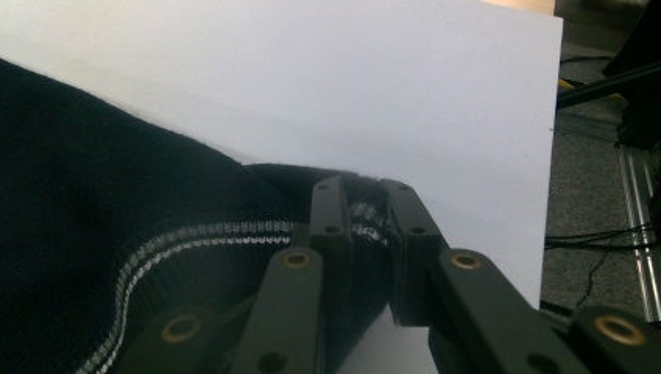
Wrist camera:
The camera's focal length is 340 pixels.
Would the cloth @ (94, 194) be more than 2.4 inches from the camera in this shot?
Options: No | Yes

Yes

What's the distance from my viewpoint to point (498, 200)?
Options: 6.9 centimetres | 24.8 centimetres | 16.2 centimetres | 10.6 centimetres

16.2 centimetres

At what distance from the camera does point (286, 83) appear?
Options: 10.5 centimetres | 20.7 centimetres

20.7 centimetres

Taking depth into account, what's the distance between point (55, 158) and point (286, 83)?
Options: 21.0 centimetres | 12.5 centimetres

12.5 centimetres

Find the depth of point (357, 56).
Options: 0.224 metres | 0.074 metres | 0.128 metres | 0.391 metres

0.224 metres

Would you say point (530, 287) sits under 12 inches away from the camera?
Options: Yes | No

Yes

